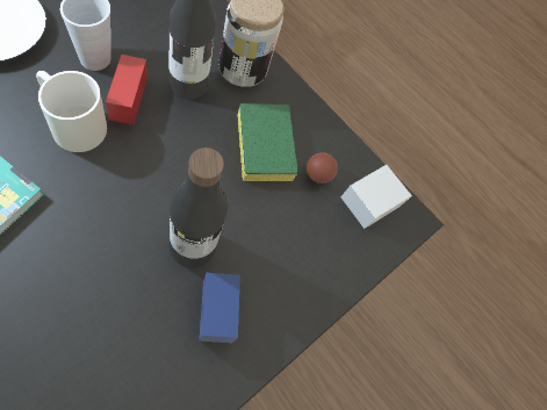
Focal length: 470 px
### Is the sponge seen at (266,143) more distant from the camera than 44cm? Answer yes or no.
yes

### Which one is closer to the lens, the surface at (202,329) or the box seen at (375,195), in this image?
surface at (202,329)

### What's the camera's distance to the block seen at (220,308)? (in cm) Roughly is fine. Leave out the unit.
54

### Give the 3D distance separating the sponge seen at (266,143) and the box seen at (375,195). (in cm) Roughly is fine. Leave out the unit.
16

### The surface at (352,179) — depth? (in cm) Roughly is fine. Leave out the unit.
70

